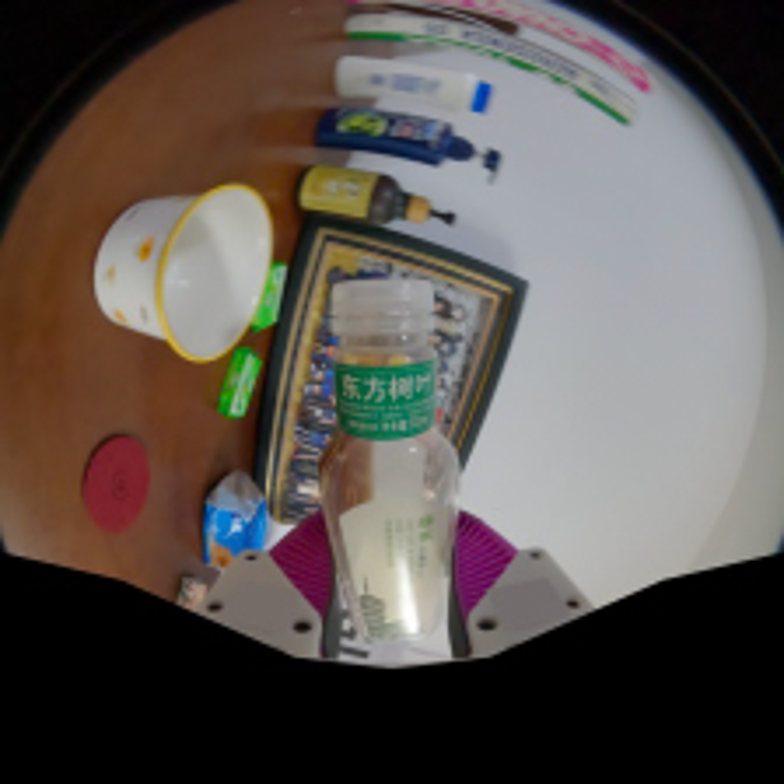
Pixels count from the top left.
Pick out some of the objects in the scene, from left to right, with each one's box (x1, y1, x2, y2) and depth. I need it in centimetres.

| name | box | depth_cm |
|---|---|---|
| white paper bucket | [94, 186, 273, 364] | 13.3 |
| blue plastic packet | [203, 472, 270, 570] | 32.3 |
| green small packet | [217, 346, 262, 420] | 32.4 |
| green small packet | [252, 262, 287, 332] | 33.7 |
| framed group photo | [256, 217, 528, 525] | 44.1 |

